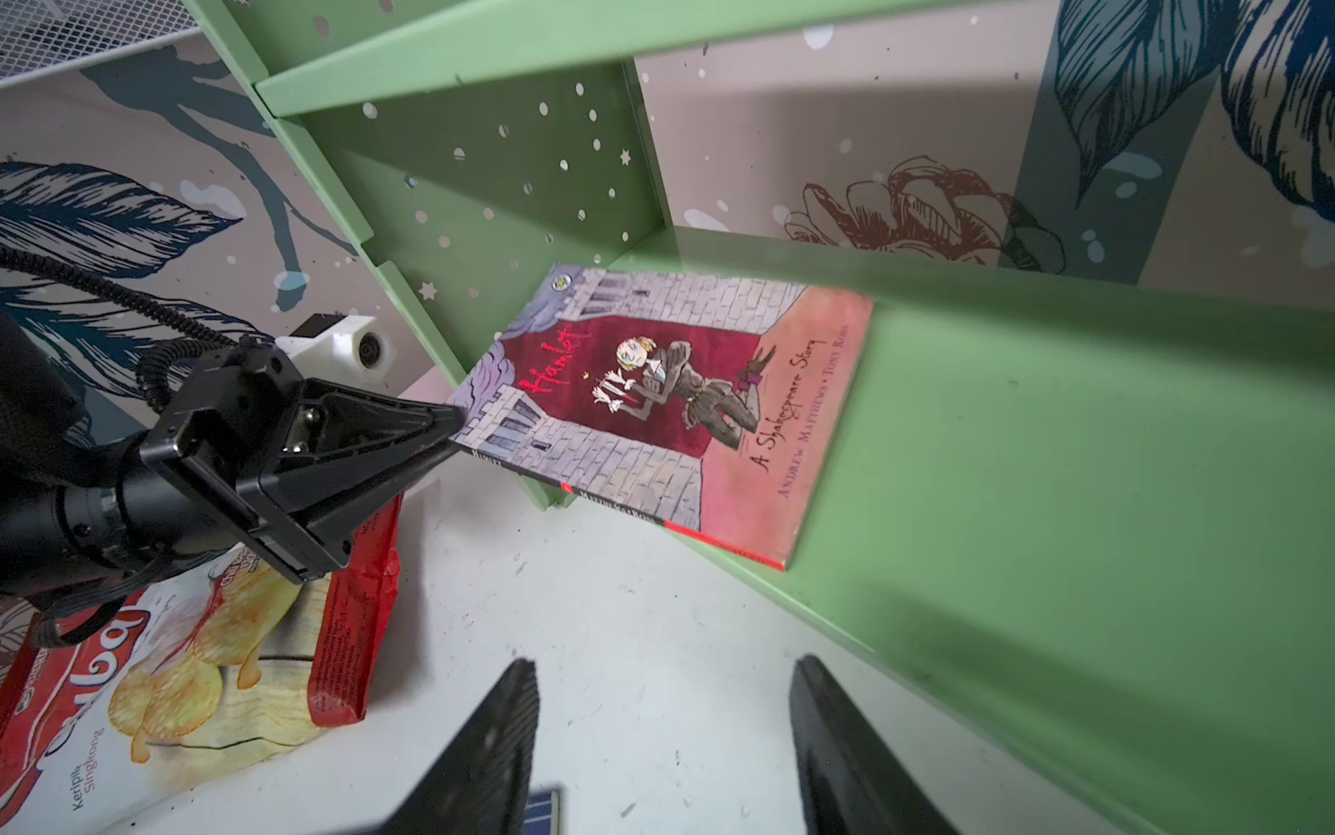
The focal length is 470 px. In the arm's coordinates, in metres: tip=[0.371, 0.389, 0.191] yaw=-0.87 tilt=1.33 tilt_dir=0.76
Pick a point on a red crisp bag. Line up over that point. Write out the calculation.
Red crisp bag: pixel (229, 662)
Where the gripper would land: (709, 755)
Gap right in the image ≈ -0.297 m
Gap up in the image ≈ 0.078 m
Image right, in the arm's axes = (cos(yaw), sin(yaw)) = (cos(-0.87), sin(-0.87)) = (0.645, -0.764)
Image up, in the arm's axes = (-sin(yaw), cos(yaw)) = (0.764, 0.645)
Move = gap right * image right + gap up * image up = -0.297 * (0.645, -0.764) + 0.078 * (0.764, 0.645) = (-0.132, 0.277) m
Target = tip + move = (0.371, 0.389) + (-0.132, 0.277) = (0.239, 0.666) m
Length of the move = sqrt((-0.132)^2 + 0.277^2) = 0.307 m
Lined up before the move (within 0.02 m)? 0.307 >= 0.02, so no
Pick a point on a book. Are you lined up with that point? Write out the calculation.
Book: pixel (660, 390)
Where the gripper would land: (709, 755)
Gap right in the image ≈ -0.011 m
Gap up in the image ≈ 0.134 m
Image right, in the arm's axes = (cos(yaw), sin(yaw)) = (cos(-0.87), sin(-0.87)) = (0.645, -0.764)
Image up, in the arm's axes = (-sin(yaw), cos(yaw)) = (0.764, 0.645)
Move = gap right * image right + gap up * image up = -0.011 * (0.645, -0.764) + 0.134 * (0.764, 0.645) = (0.095, 0.095) m
Target = tip + move = (0.371, 0.389) + (0.095, 0.095) = (0.466, 0.484) m
Length of the move = sqrt(0.095^2 + 0.095^2) = 0.134 m
Lined up (within 0.02 m)? 0.134 >= 0.02, so no
